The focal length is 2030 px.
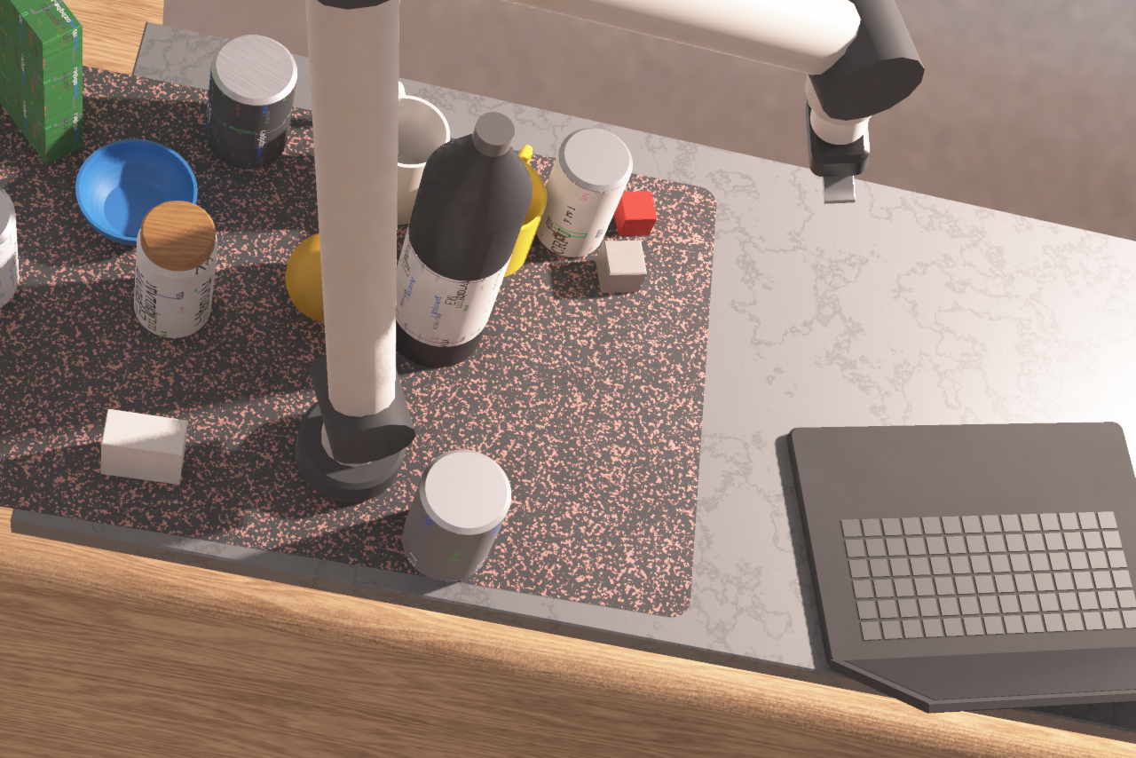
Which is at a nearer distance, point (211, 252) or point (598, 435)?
point (211, 252)

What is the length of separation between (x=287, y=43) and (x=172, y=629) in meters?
0.79

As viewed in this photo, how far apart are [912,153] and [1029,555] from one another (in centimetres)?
55.1

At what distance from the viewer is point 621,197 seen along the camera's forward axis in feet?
6.12

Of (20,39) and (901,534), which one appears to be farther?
(901,534)

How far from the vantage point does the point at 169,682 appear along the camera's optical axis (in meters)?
2.49

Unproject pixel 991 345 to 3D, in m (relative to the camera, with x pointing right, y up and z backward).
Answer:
(0.400, 0.031, -1.915)

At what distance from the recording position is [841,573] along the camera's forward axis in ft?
5.77

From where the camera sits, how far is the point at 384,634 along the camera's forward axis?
2.58m

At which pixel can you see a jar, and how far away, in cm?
(175, 269), 163.6 cm

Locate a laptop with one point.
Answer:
[974, 560]

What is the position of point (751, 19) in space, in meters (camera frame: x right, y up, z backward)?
(0.111, 0.216, -1.225)

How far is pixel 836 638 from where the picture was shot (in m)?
1.73

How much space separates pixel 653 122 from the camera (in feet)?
7.18

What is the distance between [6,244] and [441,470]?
0.40m

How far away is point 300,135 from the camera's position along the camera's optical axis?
186.0 cm

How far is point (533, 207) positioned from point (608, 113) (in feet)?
1.29

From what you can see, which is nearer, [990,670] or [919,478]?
[990,670]

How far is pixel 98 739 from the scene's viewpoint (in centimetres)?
244.2
